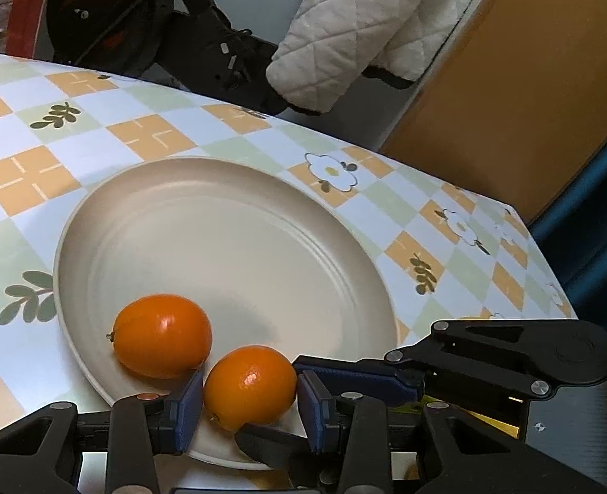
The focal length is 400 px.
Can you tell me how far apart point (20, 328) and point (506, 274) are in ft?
1.579

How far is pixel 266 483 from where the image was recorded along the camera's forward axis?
16.2 cm

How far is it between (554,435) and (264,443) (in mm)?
105

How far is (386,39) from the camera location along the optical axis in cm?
68.6

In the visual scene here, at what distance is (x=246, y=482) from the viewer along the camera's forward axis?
0.158 m

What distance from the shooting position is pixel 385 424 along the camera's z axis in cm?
8.7

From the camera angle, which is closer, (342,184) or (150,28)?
(342,184)

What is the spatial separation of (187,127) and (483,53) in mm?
496

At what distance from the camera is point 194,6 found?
34.33 inches

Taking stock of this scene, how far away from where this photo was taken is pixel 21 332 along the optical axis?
15.0cm

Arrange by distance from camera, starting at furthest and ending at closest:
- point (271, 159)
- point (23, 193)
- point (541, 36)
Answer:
point (541, 36)
point (271, 159)
point (23, 193)

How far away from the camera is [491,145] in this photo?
626mm

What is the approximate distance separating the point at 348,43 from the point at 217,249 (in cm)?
60.3

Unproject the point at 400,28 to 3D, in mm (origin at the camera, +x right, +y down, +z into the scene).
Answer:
(206, -436, 689)

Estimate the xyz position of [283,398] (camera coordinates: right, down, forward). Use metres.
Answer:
(-0.007, 0.061, 0.151)

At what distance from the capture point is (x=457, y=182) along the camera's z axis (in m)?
0.687

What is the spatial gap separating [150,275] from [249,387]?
92 mm

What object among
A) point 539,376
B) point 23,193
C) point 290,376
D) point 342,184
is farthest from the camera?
point 342,184

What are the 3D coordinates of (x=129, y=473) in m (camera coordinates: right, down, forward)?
(-0.032, 0.042, 0.060)

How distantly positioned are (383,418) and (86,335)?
132mm

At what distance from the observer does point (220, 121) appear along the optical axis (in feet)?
1.170

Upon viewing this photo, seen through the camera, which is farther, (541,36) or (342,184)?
(541,36)

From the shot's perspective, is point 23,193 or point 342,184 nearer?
point 23,193
